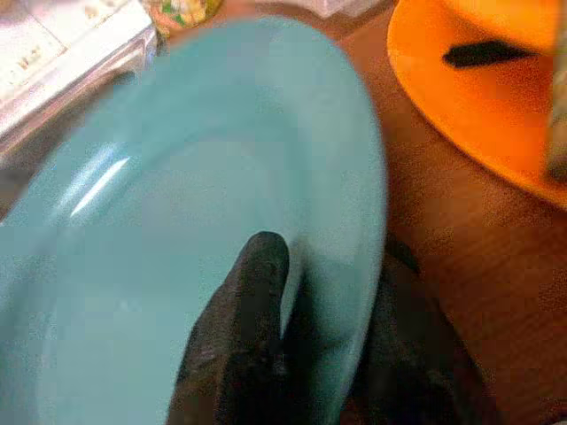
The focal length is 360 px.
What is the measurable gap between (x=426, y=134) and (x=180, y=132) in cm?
11.9

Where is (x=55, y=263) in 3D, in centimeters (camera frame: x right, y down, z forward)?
(-12.5, 3.1, 19.6)

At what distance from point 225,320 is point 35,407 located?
137mm

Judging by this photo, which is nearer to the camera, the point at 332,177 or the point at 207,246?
the point at 332,177

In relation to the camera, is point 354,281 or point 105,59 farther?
point 105,59

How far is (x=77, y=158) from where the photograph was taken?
8.05 inches

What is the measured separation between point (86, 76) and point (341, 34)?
39.7 cm

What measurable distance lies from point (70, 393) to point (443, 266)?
0.149 m

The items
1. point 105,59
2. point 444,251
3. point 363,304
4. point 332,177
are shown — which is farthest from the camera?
point 105,59

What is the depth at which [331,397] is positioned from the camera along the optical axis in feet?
0.209

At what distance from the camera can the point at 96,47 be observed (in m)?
0.466

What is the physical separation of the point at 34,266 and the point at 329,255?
0.608ft

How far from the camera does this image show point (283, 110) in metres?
0.127

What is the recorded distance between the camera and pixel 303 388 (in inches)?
2.67

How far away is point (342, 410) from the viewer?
6.4 cm

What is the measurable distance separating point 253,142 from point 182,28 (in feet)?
0.964

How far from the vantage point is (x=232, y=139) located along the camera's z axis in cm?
15.5

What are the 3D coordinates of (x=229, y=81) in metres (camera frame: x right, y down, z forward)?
(-0.023, -0.056, 0.156)

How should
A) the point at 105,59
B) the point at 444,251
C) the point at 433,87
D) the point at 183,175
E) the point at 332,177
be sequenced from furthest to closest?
the point at 105,59 → the point at 183,175 → the point at 433,87 → the point at 444,251 → the point at 332,177

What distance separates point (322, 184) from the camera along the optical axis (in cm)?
9.5

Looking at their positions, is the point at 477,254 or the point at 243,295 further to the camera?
the point at 477,254

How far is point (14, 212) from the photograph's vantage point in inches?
7.99

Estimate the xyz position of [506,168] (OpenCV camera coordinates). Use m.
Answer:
(0.068, -0.012, 0.107)
